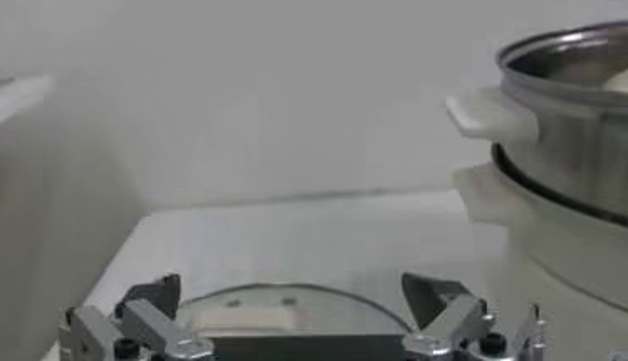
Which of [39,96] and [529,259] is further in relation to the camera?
[39,96]

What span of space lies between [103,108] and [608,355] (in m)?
0.622

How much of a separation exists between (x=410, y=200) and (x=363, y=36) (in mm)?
215

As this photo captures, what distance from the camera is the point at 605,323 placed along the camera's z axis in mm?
348

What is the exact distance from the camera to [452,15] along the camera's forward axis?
0.677 m

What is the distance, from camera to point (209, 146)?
2.424ft

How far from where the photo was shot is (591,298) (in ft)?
1.159

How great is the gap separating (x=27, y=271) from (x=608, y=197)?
788 mm

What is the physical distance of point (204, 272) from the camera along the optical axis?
0.600 meters

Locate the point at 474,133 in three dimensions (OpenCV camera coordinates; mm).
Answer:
(101, -30, 365)

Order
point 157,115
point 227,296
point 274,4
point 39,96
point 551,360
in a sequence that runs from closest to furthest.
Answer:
point 551,360
point 227,296
point 39,96
point 274,4
point 157,115

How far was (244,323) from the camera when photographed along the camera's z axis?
0.390 meters

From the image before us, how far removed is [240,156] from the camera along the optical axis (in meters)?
0.744

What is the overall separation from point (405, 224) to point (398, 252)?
0.069 metres

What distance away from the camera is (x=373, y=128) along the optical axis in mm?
728

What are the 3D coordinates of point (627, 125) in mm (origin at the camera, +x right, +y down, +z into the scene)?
(159, -29, 298)

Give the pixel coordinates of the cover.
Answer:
(276, 303)

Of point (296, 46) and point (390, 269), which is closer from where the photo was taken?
point (390, 269)
